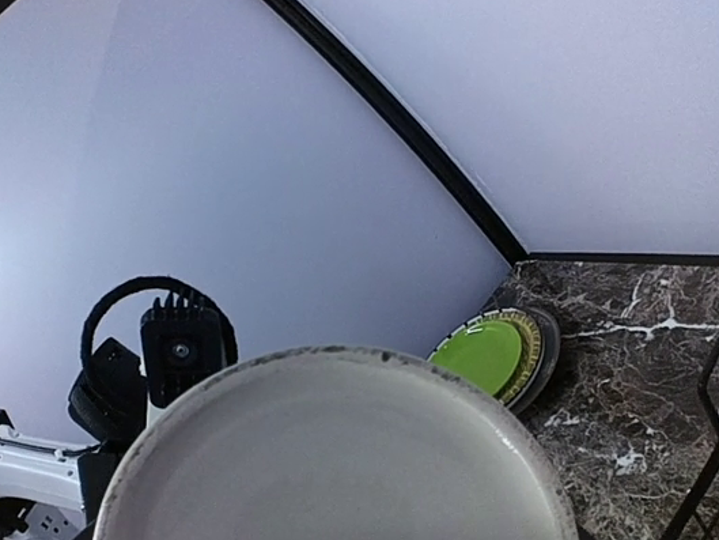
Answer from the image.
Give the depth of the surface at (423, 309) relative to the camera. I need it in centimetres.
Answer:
Approximately 77.4 cm.
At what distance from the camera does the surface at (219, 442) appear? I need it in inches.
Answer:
Close to 2.7 in.
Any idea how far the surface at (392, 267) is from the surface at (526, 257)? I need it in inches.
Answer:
That's roughly 9.8 in.
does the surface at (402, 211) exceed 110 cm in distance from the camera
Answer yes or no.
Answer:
No.
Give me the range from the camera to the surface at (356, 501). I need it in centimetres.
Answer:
About 7.0 cm.
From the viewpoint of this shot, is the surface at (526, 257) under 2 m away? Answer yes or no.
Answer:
Yes.
